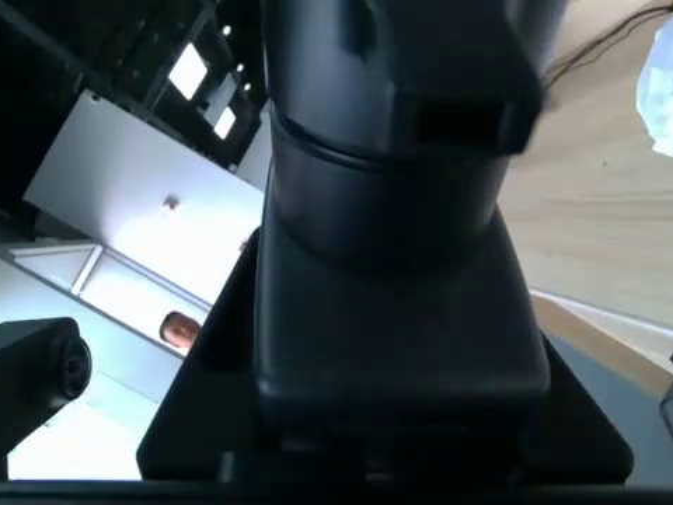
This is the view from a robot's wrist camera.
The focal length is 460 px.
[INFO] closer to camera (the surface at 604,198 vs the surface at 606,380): The surface at 604,198
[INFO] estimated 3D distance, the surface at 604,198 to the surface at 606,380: 1370 millimetres
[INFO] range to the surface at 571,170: 655 millimetres
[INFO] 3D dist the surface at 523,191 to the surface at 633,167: 237 millimetres
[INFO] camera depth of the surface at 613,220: 506 millimetres
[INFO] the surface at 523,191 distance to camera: 761 millimetres
